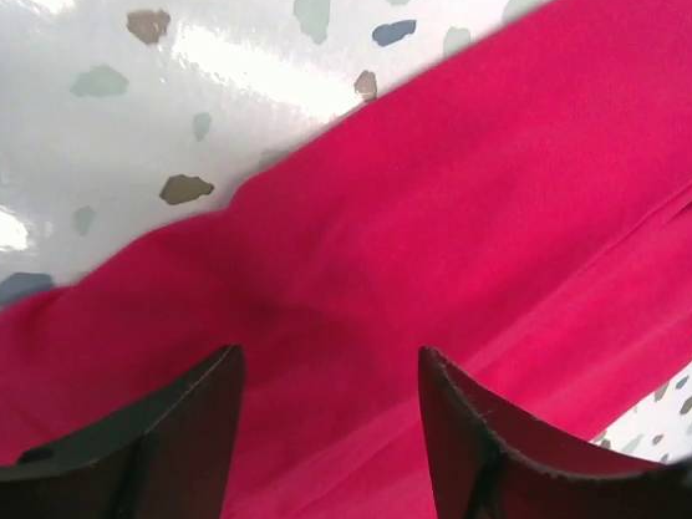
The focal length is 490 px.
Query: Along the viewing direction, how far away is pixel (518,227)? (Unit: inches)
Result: I'd say 7.6 inches.
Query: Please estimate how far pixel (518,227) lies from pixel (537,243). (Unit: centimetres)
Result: Roughly 1.3 centimetres.
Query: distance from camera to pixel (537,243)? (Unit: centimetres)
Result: It's roughly 19.8 centimetres from the lens.
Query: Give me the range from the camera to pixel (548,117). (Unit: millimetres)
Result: I'd say 186 millimetres.
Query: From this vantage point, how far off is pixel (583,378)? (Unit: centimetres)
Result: The camera is 23.6 centimetres from pixel (583,378).
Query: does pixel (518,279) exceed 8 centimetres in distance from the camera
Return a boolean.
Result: true
